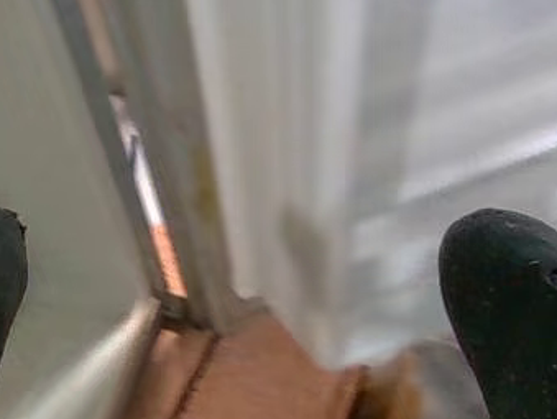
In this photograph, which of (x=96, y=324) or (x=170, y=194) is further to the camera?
(x=96, y=324)

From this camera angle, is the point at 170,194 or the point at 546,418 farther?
the point at 170,194

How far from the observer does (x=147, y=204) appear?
0.376 m

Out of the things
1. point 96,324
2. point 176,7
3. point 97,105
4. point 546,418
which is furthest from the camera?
point 96,324

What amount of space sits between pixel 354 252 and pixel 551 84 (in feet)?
0.543

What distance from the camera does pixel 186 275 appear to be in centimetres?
42.1

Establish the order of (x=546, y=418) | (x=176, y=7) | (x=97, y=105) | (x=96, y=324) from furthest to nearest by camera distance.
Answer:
(x=96, y=324) → (x=97, y=105) → (x=176, y=7) → (x=546, y=418)

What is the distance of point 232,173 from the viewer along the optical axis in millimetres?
322

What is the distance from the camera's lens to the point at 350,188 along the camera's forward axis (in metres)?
0.252

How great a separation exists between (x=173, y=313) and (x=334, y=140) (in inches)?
11.11

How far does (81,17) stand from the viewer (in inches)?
10.41

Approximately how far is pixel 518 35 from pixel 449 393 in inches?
16.67

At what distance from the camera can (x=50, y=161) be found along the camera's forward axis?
13.57 inches

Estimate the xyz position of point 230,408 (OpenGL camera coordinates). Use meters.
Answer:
(-0.034, -0.139, -0.468)

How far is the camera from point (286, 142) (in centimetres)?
24.5

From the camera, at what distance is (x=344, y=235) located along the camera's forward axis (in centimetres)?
27.3

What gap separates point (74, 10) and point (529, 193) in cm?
26.3

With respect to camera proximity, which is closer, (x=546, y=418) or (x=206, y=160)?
(x=546, y=418)

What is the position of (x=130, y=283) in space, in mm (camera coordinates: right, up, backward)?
(-96, -48, -429)

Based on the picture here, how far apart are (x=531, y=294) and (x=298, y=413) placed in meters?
0.413

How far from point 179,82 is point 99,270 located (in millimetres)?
181

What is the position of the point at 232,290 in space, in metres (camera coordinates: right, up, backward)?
(-0.031, -0.052, -0.438)

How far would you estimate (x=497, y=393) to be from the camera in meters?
0.092
